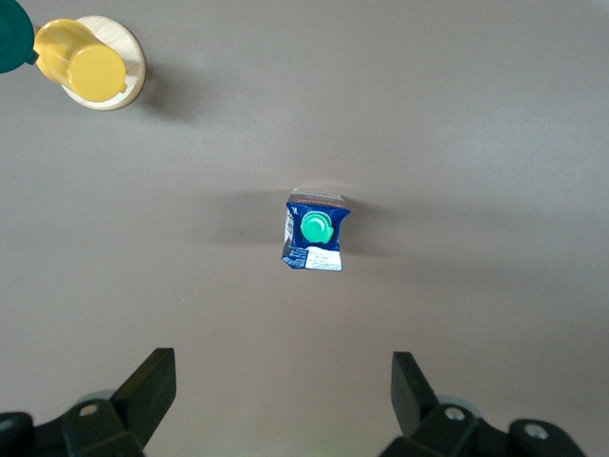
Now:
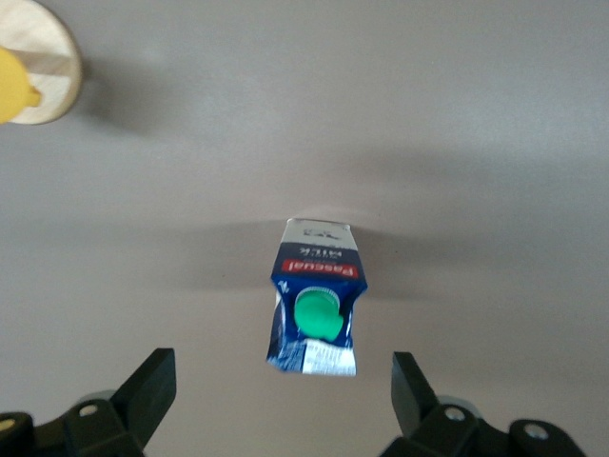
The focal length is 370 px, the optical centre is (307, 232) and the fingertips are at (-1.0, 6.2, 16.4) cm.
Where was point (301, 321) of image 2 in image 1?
[305, 231]
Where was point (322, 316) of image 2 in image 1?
[319, 228]
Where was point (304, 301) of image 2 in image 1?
[308, 219]
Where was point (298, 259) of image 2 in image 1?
[304, 198]
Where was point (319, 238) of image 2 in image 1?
[317, 194]
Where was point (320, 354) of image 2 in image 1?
[317, 256]
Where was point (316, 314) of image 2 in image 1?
[315, 227]
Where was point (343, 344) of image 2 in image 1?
[333, 248]
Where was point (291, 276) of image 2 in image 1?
[300, 204]
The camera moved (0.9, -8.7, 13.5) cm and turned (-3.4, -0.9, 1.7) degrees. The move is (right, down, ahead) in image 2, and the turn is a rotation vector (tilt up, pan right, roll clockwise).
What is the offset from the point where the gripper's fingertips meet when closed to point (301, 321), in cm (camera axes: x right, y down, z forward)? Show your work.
Same point in image 1: (305, 231)
Lens distortion: small
Corrected for the turn = (305, 231) rotated by (3.4, 0.9, -1.7) degrees = (310, 209)
Disparity in y = 209 − 321 = -112 px
Pixels from centre = 209 − 232 = -23 px
Depth = (focal length × move down − pixels from centre × move ahead) / disparity = (370 × (-8.7) − (-23) × 13.5) / (-112) = (-3219 − (-310.5)) / (-112) = -2908.5 / (-112) = 26.0 cm
Right of the camera = (x − centre x) × depth / focal length = (301 − 307) × 26.0 / 370 = -0.4 cm
Down from the camera = (y − centre y) × depth / focal length = (321 − 232) × 26.0 / 370 = 6.3 cm
From the fingertips = (right, down, depth) − fingertips = (-0.4, 6.3, 26.0) − (-1.0, 6.2, 16.4) = (0.6, 0.1, 9.6) cm
Between the fingers? no
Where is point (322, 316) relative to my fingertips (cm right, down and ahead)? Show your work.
Same point in image 1: (319, 228)
Lens distortion: small
Corrected for the turn = (319, 228) rotated by (3.4, 0.9, -1.7) degrees = (324, 206)
Disparity in y = 206 − 316 = -110 px
Pixels from centre = 206 − 232 = -26 px
Depth = (focal length × move down − pixels from centre × move ahead) / disparity = (370 × (-8.7) − (-26) × 13.5) / (-110) = (-3219 − (-351)) / (-110) = -2868 / (-110) = 26.1 cm
Right of the camera = (x − centre x) × depth / focal length = (322 − 307) × 26.1 / 370 = 1.1 cm
Down from the camera = (y − centre y) × depth / focal length = (316 − 232) × 26.1 / 370 = 5.9 cm
From the fingertips = (right, down, depth) − fingertips = (1.1, 5.9, 26.1) − (-1.0, 6.2, 16.4) = (2.1, -0.3, 9.7) cm
Between the fingers? no
